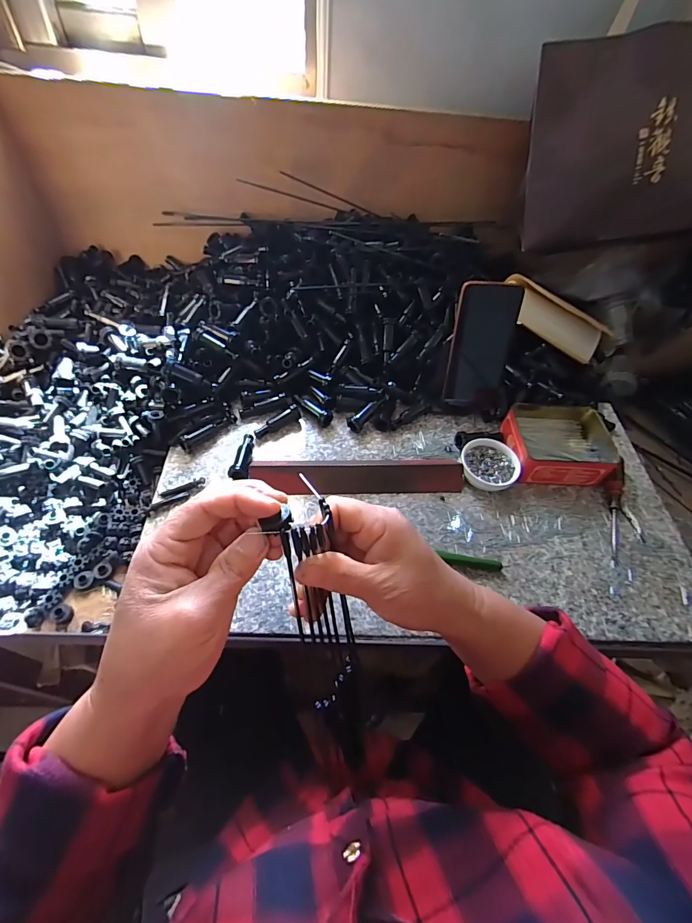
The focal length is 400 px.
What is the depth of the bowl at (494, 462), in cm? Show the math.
Edges: (460, 462), (520, 463)
Actual size: about 7.7 cm
Size in the image = sqrt((520 - 460)^2 + (463 - 462)^2) = 60 px
Distance = focal length * actual size / size in the image = 400 * 7.7 / 60 = 51.3 cm
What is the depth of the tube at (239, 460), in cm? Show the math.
Edges: (246, 434), (237, 480)
Actual size: about 5.9 cm
Size in the image = sqrt((246 - 237)^2 + (480 - 434)^2) = 47 px
Distance = focal length * actual size / size in the image = 400 * 5.9 / 47 = 50.2 cm
